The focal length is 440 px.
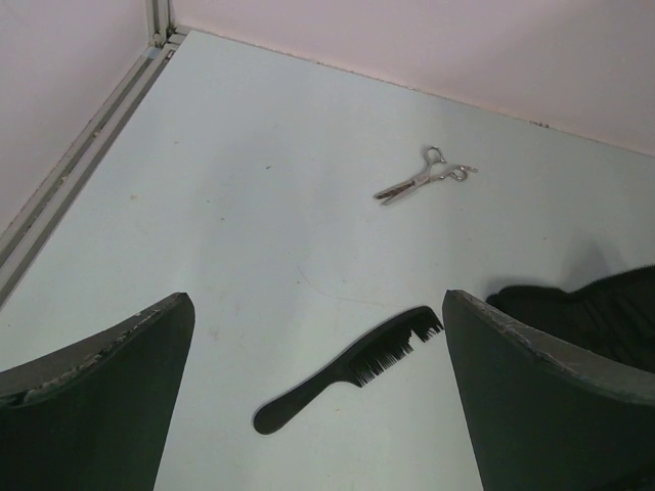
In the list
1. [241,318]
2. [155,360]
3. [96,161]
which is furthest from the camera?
[96,161]

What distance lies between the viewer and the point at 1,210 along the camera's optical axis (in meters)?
0.426

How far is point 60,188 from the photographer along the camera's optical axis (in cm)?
46.0

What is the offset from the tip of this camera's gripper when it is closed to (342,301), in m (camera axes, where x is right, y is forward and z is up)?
(0.018, 0.277, -0.035)

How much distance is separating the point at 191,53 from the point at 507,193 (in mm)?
474

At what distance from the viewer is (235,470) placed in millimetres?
320

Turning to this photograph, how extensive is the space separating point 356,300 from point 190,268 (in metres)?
0.161

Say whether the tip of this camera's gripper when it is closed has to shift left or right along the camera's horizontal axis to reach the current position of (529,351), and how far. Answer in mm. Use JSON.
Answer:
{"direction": "right", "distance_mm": 45}

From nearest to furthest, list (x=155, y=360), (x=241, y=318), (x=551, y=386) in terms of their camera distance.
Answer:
(x=551, y=386), (x=155, y=360), (x=241, y=318)

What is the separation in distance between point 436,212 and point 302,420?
11.62 inches

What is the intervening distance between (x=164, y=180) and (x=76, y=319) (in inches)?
6.80

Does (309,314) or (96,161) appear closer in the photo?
(309,314)

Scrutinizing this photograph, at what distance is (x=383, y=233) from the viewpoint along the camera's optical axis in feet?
1.609

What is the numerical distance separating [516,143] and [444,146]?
127mm

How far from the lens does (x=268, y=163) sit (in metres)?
0.517

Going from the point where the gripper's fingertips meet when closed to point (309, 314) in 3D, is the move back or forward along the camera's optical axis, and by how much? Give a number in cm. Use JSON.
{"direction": "forward", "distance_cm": 26.1}

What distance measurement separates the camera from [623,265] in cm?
54.8

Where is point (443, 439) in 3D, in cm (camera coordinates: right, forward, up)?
(9.7, 36.9, -16.3)

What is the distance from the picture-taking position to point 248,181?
1.615ft

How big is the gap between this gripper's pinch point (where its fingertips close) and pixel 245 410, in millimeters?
235

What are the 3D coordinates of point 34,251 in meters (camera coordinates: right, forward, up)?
(-0.269, 0.397, -0.005)

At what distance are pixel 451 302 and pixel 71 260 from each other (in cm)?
36.6

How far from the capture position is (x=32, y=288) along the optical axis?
0.366 meters

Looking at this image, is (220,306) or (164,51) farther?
(164,51)

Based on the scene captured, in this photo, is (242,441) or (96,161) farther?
(96,161)

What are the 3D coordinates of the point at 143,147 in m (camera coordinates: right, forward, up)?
(-0.206, 0.488, 0.109)

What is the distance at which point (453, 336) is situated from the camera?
136mm
